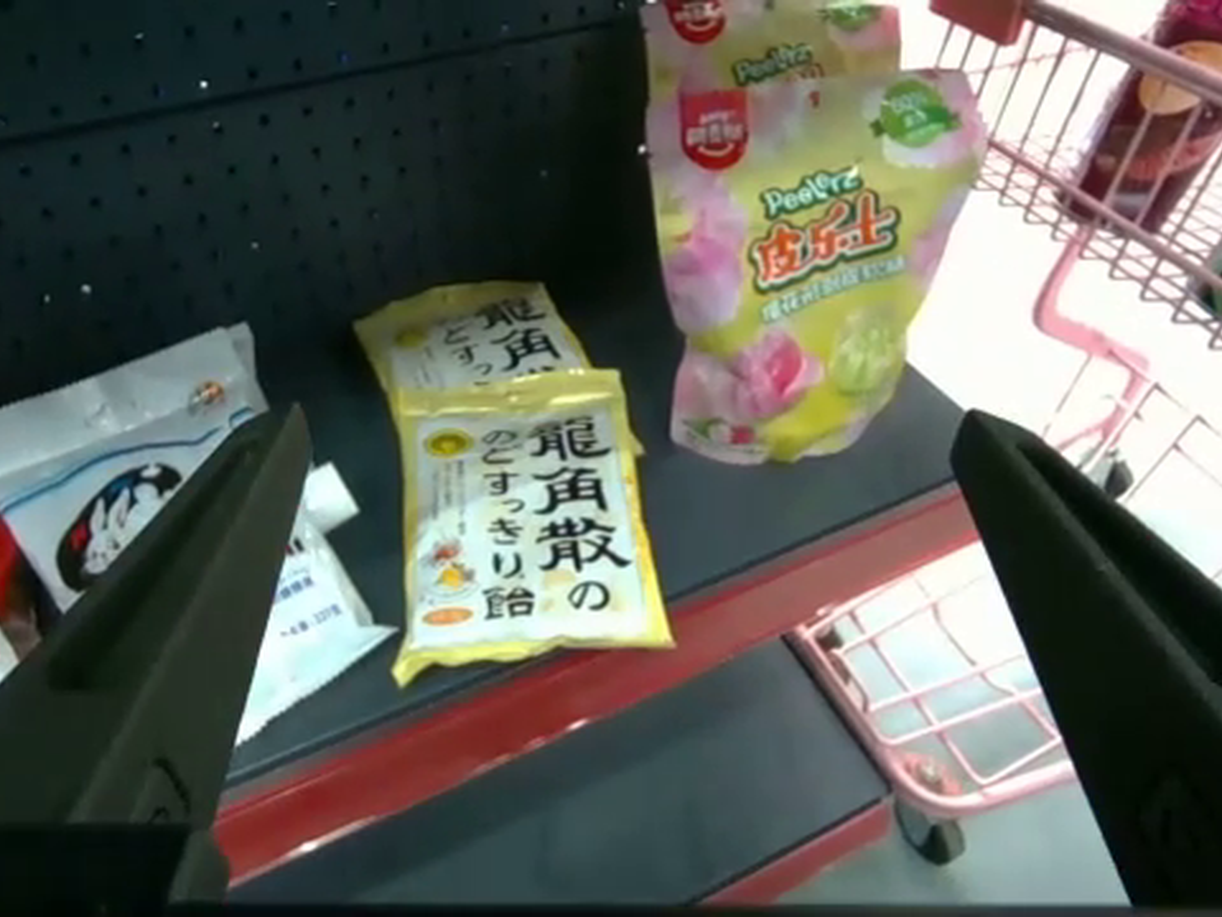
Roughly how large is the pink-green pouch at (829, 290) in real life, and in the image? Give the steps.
Real size ≈ 20.1 cm
Edges: (811, 83), (843, 446)
Size in the image = sqrt((843 - 811)^2 + (446 - 83)^2) = 364 px
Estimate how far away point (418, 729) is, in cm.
39.2
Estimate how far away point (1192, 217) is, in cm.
47.9
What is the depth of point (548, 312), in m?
0.558
